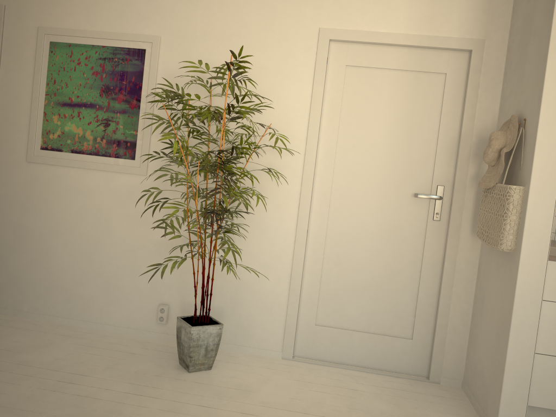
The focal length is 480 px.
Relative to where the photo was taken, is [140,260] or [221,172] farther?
[140,260]

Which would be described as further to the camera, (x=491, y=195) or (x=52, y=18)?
(x=52, y=18)

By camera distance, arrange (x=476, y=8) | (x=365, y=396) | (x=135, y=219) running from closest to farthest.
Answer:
(x=365, y=396) < (x=476, y=8) < (x=135, y=219)

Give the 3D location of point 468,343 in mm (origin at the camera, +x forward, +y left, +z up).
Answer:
(2823, -1119, -812)

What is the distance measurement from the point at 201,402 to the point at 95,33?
231cm

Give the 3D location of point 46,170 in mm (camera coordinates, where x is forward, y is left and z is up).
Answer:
(3148, 1514, 227)

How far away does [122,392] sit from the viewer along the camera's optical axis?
2.31 meters

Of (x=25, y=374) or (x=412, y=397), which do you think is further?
(x=412, y=397)

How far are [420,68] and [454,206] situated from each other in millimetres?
840

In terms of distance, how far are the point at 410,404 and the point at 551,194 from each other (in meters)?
1.28

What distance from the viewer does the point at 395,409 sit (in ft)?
8.05

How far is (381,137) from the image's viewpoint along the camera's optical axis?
9.52 feet

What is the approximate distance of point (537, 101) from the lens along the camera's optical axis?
2223mm

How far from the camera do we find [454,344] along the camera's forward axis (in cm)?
285

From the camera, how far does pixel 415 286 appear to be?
291cm

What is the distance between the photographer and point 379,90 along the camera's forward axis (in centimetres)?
290

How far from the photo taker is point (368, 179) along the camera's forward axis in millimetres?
2921

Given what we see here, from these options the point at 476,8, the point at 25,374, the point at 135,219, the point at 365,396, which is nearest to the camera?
the point at 25,374

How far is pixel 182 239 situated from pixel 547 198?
203 centimetres

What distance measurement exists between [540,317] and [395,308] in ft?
2.80

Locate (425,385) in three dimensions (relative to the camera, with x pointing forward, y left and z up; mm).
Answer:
(2822, -864, -1057)

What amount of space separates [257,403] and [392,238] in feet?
4.06

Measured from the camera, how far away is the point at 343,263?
296 centimetres
